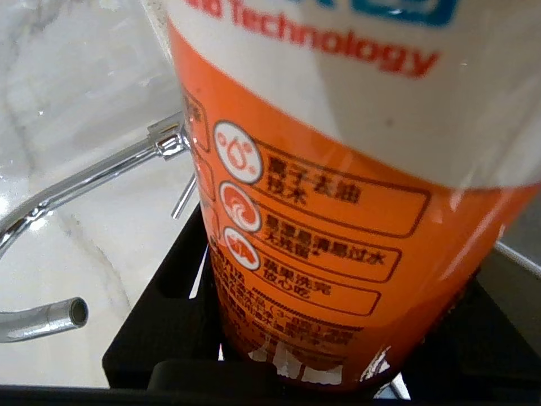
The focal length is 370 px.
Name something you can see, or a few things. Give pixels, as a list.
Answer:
- bottle [337, 225]

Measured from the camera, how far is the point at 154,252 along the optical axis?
58.4cm

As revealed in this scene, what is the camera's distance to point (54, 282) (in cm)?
52.6

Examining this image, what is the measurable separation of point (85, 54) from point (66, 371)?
0.52 metres

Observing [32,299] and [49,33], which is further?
[32,299]

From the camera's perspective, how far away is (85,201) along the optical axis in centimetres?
48.8

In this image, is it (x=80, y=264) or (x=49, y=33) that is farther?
(x=80, y=264)

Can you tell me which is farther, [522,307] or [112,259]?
[112,259]

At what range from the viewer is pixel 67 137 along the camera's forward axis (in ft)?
1.44

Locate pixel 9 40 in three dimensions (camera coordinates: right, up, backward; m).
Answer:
(-0.267, 0.165, -0.371)

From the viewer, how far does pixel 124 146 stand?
0.47m

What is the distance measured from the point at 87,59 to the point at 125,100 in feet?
0.20

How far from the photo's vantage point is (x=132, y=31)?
0.42 meters

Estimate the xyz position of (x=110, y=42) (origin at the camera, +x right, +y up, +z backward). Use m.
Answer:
(-0.180, 0.181, -0.411)

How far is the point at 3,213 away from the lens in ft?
1.49

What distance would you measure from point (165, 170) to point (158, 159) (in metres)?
0.02

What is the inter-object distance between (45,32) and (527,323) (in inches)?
24.34

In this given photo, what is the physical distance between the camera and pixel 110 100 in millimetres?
442
